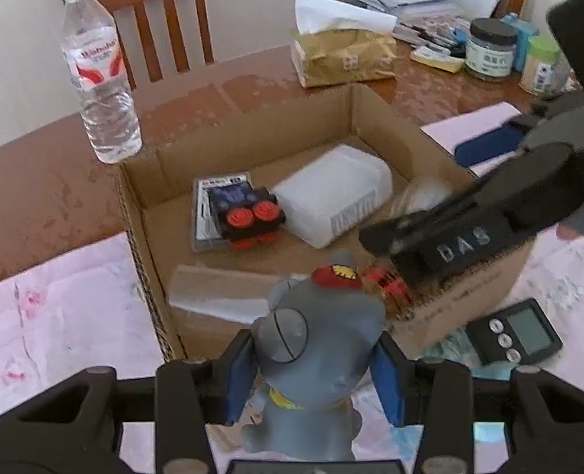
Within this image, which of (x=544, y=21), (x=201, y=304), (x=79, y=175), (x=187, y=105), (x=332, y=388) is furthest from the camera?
(x=544, y=21)

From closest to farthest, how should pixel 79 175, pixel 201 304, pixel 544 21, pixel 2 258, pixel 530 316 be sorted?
pixel 201 304
pixel 530 316
pixel 2 258
pixel 79 175
pixel 544 21

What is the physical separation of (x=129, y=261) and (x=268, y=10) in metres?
1.135

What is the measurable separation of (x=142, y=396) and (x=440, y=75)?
0.604 metres

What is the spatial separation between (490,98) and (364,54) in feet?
0.593

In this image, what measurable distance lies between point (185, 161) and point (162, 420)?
0.342 m

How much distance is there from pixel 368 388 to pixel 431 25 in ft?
2.100

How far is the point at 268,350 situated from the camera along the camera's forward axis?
0.424 ft

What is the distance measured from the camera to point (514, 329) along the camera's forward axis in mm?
297

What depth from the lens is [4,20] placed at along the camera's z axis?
0.885 m

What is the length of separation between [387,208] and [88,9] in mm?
354

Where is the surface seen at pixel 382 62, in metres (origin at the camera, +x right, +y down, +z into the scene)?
(0.119, -0.233, 0.547)

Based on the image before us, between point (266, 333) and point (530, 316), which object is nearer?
point (266, 333)

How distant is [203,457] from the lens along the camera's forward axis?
0.064 meters

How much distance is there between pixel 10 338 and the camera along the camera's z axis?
12.87 inches

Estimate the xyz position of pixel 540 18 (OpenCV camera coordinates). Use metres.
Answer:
(0.766, -0.689, 1.091)

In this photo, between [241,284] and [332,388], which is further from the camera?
[241,284]

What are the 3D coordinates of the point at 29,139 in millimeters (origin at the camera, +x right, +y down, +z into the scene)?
(-385, -141, 551)

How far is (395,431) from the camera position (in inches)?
10.46

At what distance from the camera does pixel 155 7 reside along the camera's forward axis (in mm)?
1045

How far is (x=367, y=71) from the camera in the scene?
55.1 cm

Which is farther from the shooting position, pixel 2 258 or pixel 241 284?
pixel 2 258

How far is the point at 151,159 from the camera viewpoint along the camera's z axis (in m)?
0.373
